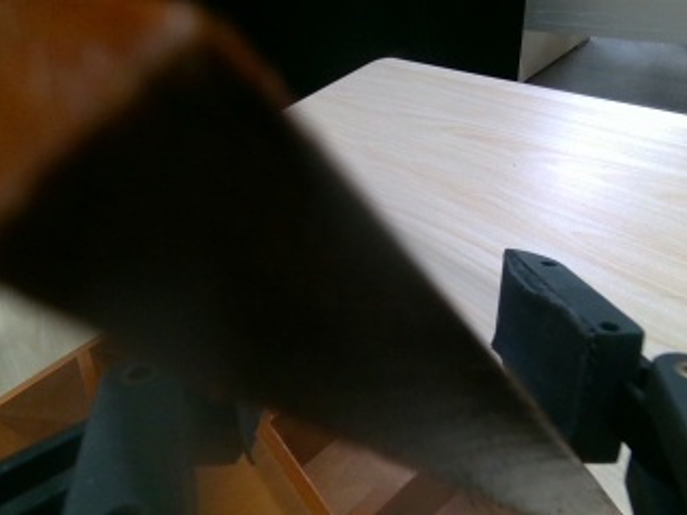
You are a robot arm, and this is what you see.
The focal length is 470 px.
Q: depth check: the point at 424,28 vs the point at 488,301, which is farther
A: point at 424,28
Q: Which is nearer to the camera, would you say: the point at 507,245 or the point at 494,31?
A: point at 507,245
Q: Can you measure the point at 494,31 to the point at 567,22 (meters)? Leave out the unit.
A: 0.678
Q: From where this photo was taken, how far away is the point at 426,99 (meters)? Leave out the unit.
A: 0.535
